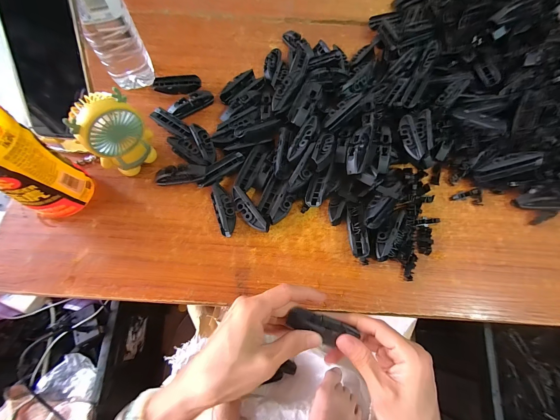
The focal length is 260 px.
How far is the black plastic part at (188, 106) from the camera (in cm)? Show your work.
Edges: (169, 112), (211, 92)
True size ≈ 7.1 cm
Size in pixels = √((211 - 169)² + (112 - 92)²) = 47 px
Distance from the camera = focal length × true size / size in pixels = 260 × 7.1 / 47 = 39.3 cm
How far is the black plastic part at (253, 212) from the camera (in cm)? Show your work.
Edges: (232, 188), (267, 232)
True size ≈ 7.0 cm
Size in pixels = √((267 - 232)² + (232 - 188)²) = 56 px
Distance from the camera = focal length × true size / size in pixels = 260 × 7.0 / 56 = 32.5 cm
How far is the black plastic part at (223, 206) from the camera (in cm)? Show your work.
Edges: (215, 183), (230, 236)
True size ≈ 7.1 cm
Size in pixels = √((230 - 215)² + (236 - 183)²) = 55 px
Distance from the camera = focal length × true size / size in pixels = 260 × 7.1 / 55 = 33.6 cm
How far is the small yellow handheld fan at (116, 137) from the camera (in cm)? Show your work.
Edges: (79, 98), (138, 173)
True size ≈ 11.5 cm
Size in pixels = √((138 - 79)² + (173 - 98)²) = 95 px
Distance from the camera = focal length × true size / size in pixels = 260 × 11.5 / 95 = 31.5 cm
